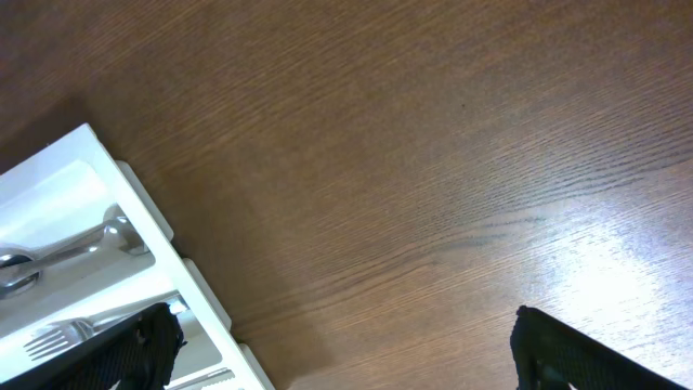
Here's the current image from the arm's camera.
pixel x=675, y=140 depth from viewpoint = 25.8 centimetres
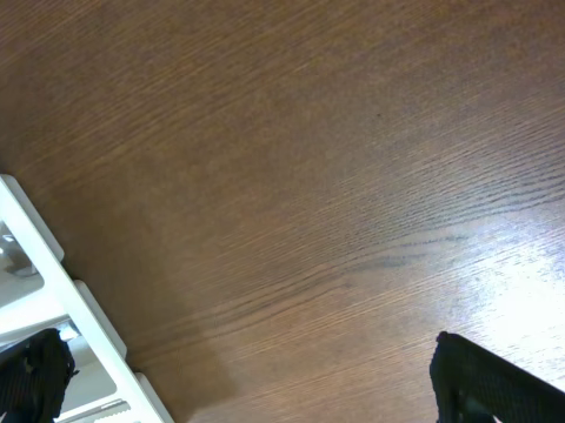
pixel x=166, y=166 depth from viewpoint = 29.9 centimetres
